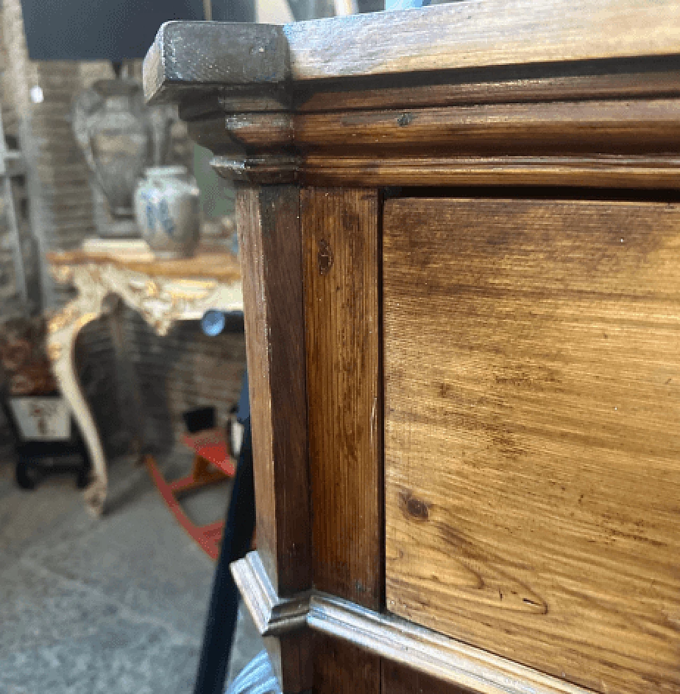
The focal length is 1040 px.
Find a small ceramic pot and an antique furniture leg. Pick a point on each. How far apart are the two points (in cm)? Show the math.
Small ceramic pot: pixel (168, 211), depth: about 297.2 cm
Antique furniture leg: pixel (68, 376), depth: about 336.9 cm
Difference in the image plane: about 61.9 cm
Depth difference = 336.9 - 297.2 = 39.7 cm
Straight-line distance = sqrt(difference in the image plane^2 + depth difference^2) = sqrt(61.9^2 + 39.7^2) = 73.5 cm
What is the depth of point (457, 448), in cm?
155.2
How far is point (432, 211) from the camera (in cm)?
151.7
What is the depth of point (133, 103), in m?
3.340
